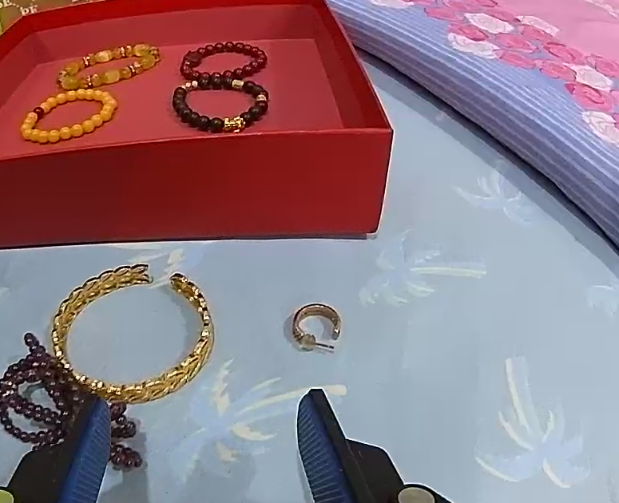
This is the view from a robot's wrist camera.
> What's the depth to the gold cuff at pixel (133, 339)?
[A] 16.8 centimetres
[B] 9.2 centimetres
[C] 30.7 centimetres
A
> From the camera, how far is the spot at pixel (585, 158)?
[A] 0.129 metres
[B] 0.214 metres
B
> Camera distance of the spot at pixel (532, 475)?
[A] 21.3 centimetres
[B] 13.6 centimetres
B
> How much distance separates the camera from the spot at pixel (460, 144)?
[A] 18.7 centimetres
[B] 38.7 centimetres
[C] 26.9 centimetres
C
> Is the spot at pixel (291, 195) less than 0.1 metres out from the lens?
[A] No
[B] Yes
A
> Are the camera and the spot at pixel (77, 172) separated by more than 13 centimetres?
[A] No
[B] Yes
B
